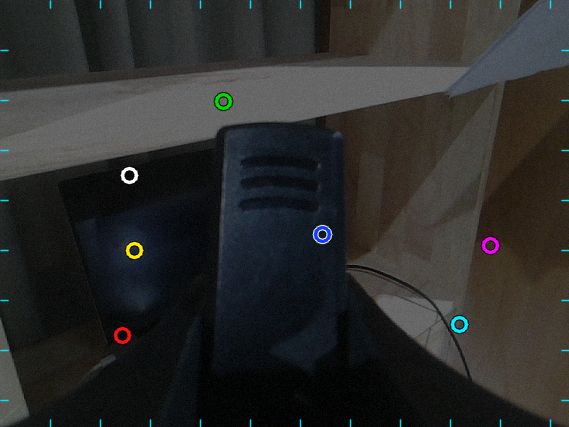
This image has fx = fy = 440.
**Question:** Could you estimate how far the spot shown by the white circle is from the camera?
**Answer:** 57.7 cm

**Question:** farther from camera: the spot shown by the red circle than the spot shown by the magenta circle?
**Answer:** no

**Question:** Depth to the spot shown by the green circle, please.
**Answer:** 34.0 cm

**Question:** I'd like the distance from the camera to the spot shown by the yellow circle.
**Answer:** 56.9 cm

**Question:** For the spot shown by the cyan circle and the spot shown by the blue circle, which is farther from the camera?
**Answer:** the spot shown by the cyan circle

